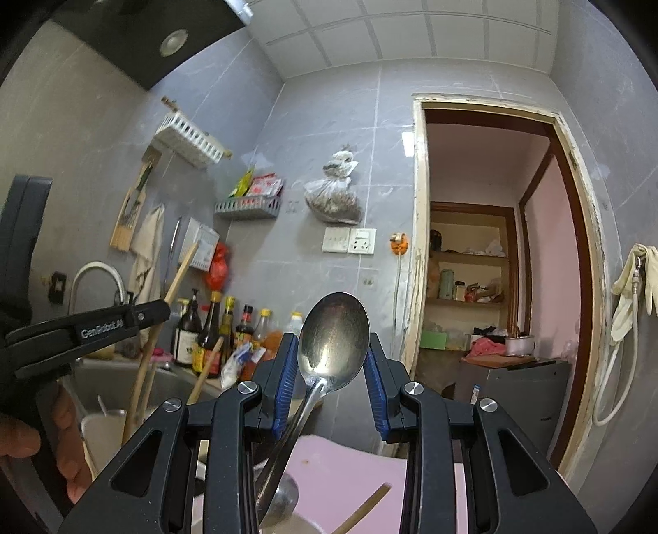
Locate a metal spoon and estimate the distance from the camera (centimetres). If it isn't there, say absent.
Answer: 333,333, 11.5 cm
